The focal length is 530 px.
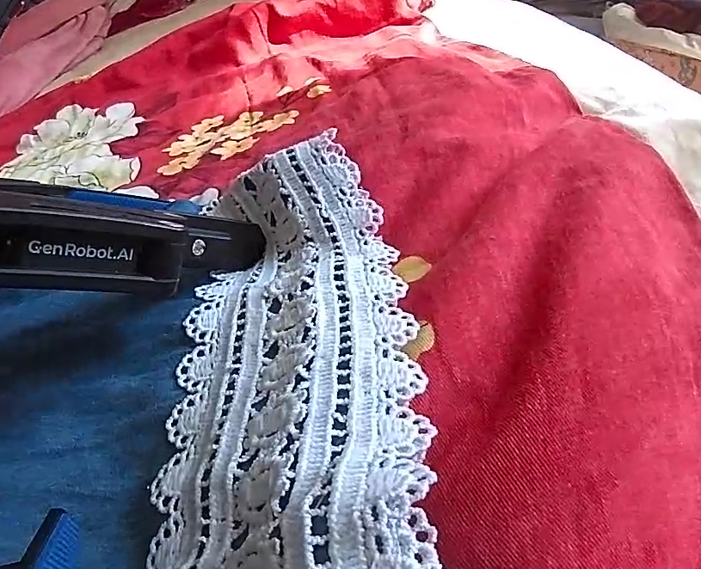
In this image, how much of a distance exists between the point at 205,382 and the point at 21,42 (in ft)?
5.010

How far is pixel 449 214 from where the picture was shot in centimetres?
19.3

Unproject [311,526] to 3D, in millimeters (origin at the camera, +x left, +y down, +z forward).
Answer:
(5, 41, 84)

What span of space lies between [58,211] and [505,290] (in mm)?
121

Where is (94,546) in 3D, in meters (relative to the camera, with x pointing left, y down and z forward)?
(0.058, 0.061, 0.101)

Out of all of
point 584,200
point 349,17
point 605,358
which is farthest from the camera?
point 349,17

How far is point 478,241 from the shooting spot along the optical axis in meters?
0.168

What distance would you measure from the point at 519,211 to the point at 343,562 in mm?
136

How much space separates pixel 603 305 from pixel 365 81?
0.217 meters

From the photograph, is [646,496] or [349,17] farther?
[349,17]

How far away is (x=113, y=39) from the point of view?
135.1 cm

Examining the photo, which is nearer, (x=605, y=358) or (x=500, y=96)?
(x=605, y=358)

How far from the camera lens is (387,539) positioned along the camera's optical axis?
80mm

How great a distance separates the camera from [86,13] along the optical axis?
1.386m

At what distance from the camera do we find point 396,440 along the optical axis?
0.099 metres

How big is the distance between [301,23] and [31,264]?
43.4cm

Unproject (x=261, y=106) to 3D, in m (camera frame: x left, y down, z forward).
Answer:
(0.056, -0.127, 0.355)

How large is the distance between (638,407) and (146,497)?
123 millimetres

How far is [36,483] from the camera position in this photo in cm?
11.7

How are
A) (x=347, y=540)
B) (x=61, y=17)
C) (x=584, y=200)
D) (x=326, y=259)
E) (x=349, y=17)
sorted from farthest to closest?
(x=61, y=17)
(x=349, y=17)
(x=584, y=200)
(x=326, y=259)
(x=347, y=540)

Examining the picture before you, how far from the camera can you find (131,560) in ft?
0.321

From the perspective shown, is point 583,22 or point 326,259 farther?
point 583,22

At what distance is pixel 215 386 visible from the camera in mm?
132
